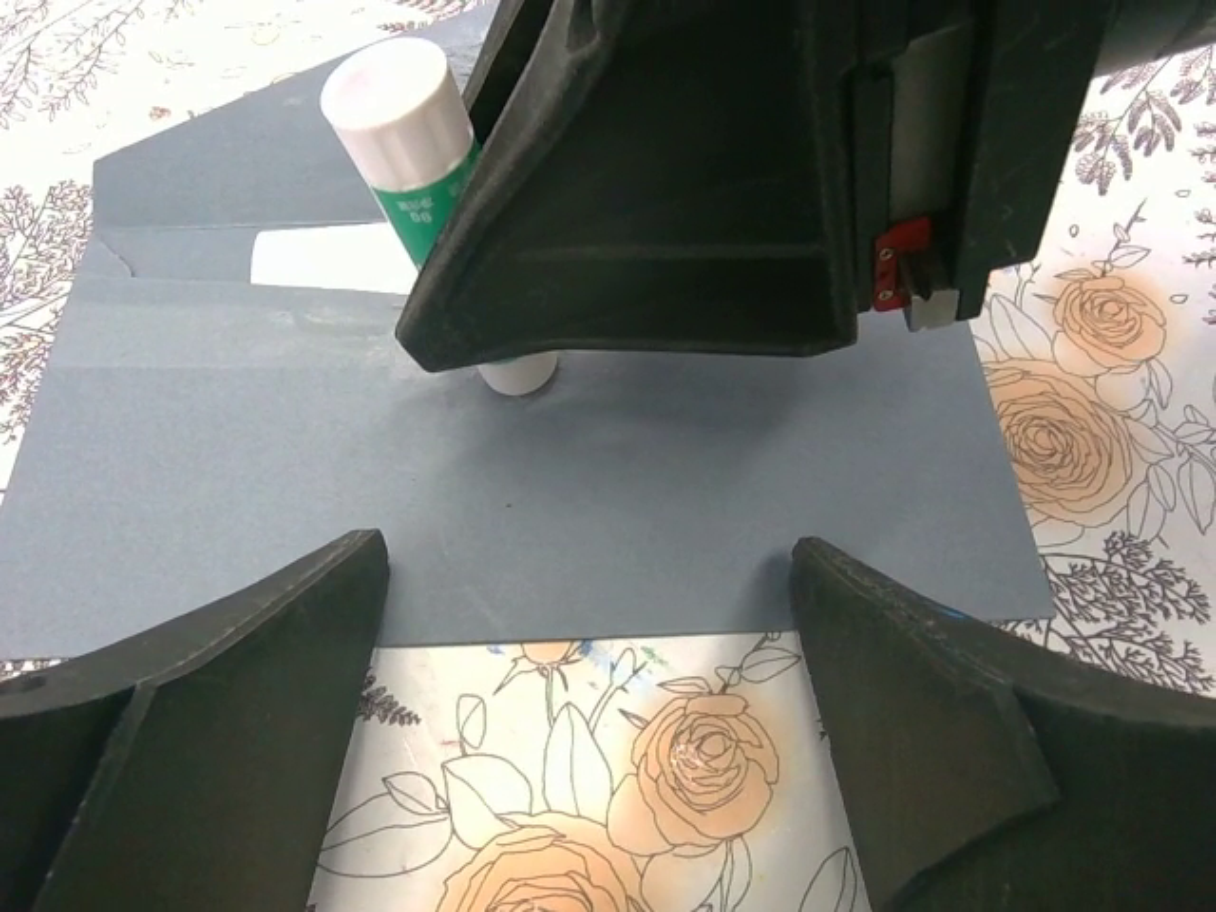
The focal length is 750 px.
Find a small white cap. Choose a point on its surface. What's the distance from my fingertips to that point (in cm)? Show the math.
Where the fingertips would meet: pixel (586, 553), depth ≈ 14.9 cm
Small white cap: pixel (390, 99), depth ≈ 10.7 cm
Forward = object depth − fingertip depth = 10.7 − 14.9 = -4.2 cm
Right of the fingertips ≈ -2.8 cm
Down from the fingertips ≈ -7.0 cm
Straight-line distance = √(forward² + right² + down²) = √((-4.2)² + (-2.8)² + (-7.0)²) = 8.6 cm
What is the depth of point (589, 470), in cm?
16.2
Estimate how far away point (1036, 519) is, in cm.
15.8
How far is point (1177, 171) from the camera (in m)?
0.20
